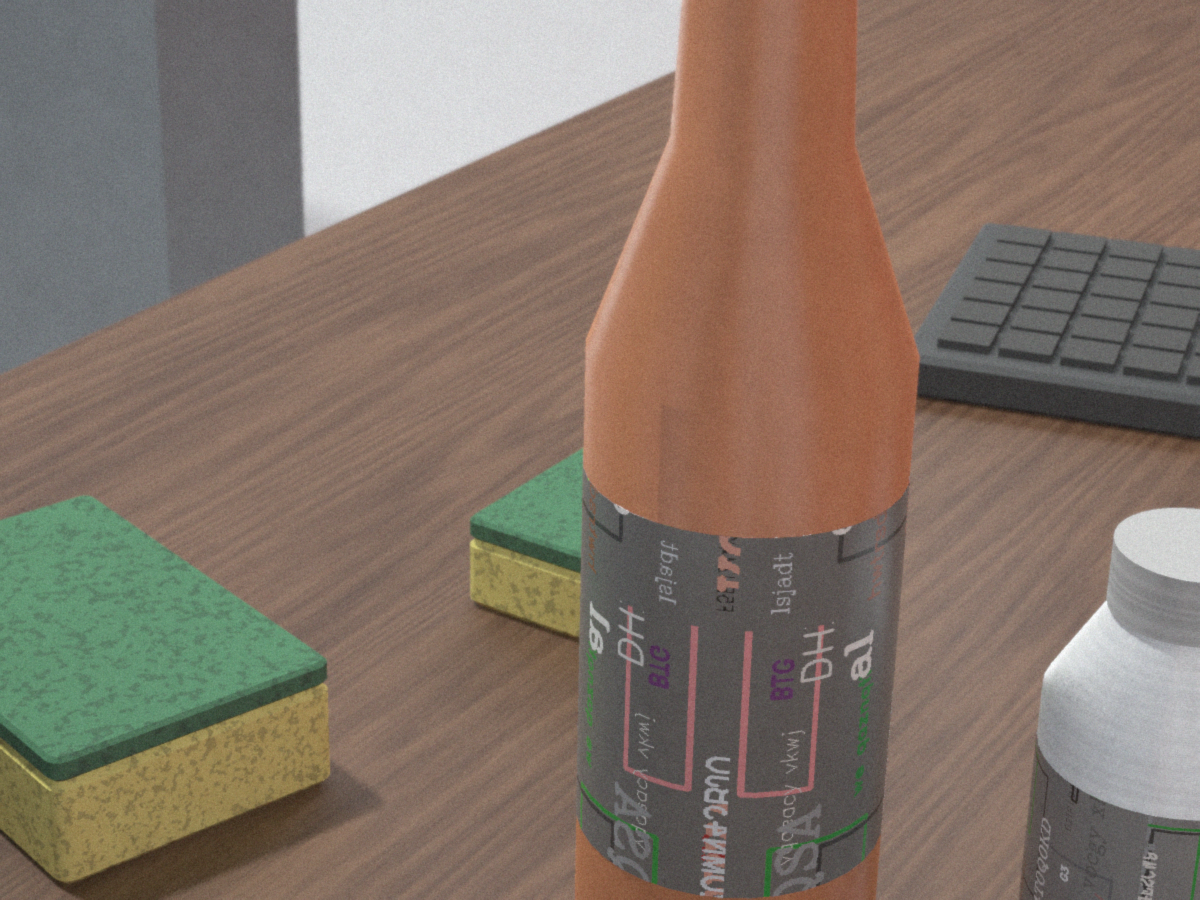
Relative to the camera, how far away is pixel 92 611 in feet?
1.90

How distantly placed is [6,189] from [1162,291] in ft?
5.53

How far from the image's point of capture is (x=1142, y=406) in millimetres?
754

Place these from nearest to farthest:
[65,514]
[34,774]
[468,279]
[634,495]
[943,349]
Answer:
[634,495]
[34,774]
[65,514]
[943,349]
[468,279]

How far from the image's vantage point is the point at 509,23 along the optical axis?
13.682 feet

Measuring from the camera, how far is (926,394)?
0.78 meters

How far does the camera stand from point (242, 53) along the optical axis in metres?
2.26

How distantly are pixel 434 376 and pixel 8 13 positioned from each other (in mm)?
1576

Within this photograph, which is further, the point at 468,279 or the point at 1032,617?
the point at 468,279

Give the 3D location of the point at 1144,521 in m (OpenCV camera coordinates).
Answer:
(0.101, 0.013, 0.466)

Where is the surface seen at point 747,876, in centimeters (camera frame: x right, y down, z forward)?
(2.7, 7.9, 46.6)

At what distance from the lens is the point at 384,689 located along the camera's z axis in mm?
612

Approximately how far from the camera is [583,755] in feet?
1.57

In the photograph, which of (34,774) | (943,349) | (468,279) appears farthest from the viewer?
(468,279)

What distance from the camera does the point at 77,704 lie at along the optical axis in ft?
1.77

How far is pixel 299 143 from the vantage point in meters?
2.36

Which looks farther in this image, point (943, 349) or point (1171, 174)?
point (1171, 174)

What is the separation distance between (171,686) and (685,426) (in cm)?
16.9

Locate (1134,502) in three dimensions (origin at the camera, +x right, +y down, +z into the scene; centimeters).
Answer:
(15.1, 1.5, 71.5)

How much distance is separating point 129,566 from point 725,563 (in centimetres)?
20.8

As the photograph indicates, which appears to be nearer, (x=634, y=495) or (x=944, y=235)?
(x=634, y=495)

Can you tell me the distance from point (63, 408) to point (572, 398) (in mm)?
153
